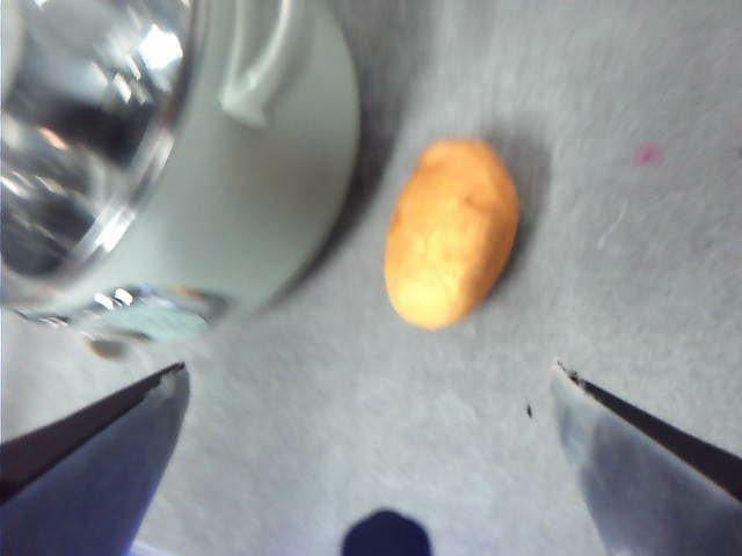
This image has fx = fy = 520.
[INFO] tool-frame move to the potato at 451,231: 3.2 centimeters right, 0.7 centimeters up and 11.0 centimeters forward
